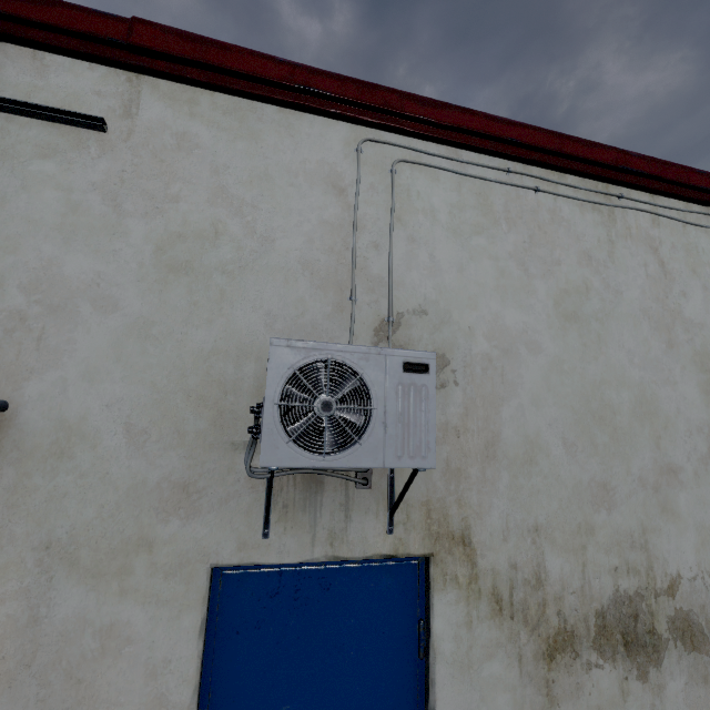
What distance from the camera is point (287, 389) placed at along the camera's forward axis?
1.55 metres

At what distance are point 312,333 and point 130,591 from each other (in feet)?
4.83

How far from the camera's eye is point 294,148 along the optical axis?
7.15 feet

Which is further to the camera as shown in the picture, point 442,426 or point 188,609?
point 442,426

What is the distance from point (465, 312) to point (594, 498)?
143 cm

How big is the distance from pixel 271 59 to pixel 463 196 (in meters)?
1.46

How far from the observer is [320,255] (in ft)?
6.88

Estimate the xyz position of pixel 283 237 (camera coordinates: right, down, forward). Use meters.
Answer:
(-0.42, -0.68, 2.06)

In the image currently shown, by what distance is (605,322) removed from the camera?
99.3 inches

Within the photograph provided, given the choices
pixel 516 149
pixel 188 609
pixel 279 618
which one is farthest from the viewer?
pixel 516 149

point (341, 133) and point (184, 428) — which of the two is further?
point (341, 133)

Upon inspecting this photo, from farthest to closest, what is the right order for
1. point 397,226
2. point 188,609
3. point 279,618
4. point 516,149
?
point 516,149, point 397,226, point 279,618, point 188,609

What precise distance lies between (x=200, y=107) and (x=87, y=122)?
0.59 metres

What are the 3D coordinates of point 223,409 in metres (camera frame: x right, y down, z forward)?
(-0.67, 0.28, 1.82)

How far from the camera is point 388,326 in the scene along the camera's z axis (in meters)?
2.10

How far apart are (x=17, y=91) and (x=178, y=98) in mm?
774

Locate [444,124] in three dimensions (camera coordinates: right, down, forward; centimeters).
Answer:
(60, -155, 239)

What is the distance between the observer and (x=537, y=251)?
2.49 metres

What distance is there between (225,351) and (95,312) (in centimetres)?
64

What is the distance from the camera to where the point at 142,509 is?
5.45ft

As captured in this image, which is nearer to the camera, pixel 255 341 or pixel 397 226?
pixel 255 341

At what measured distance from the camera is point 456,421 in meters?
2.12

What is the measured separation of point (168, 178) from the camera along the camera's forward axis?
196 cm
